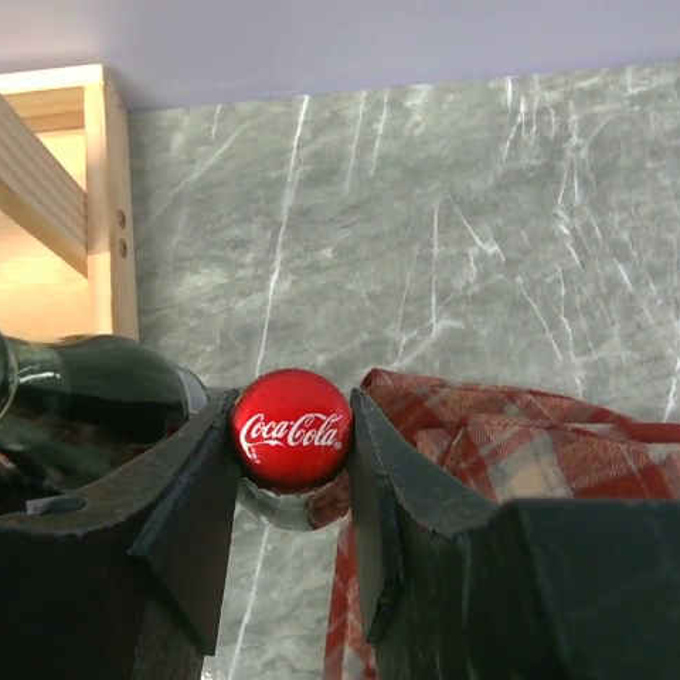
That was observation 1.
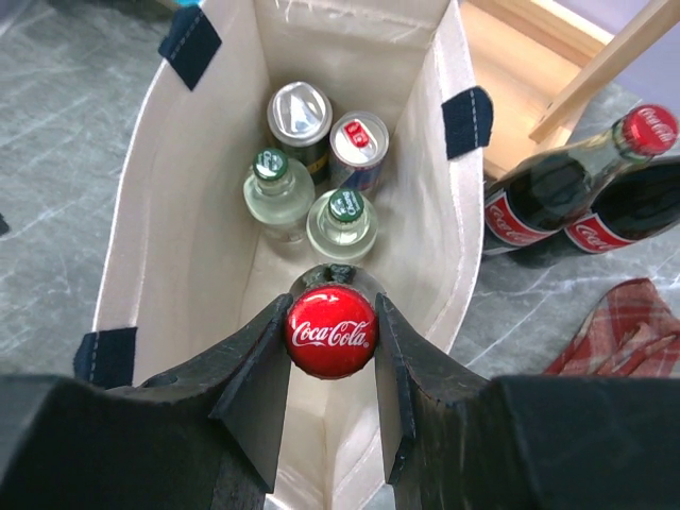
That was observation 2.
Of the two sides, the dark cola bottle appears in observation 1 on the left.
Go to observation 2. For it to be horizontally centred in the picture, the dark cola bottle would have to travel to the left.
